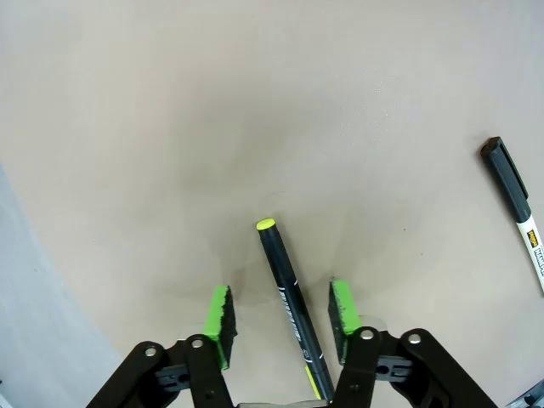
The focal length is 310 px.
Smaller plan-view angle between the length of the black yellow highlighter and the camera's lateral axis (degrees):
72
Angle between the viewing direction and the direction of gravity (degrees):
15
